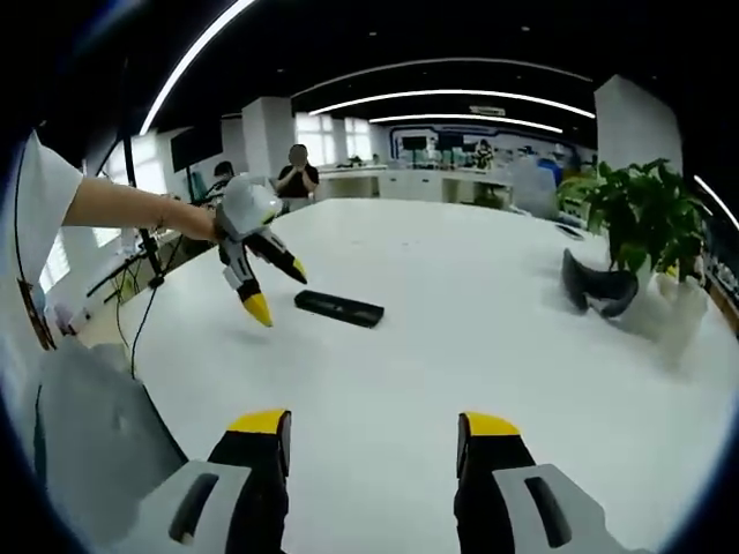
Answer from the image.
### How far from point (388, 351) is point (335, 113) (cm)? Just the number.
567.4

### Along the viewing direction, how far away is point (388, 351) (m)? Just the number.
0.298

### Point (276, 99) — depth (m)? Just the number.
2.688

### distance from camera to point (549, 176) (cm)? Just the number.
133.5

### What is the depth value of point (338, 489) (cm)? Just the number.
15.6

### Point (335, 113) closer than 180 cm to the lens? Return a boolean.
false

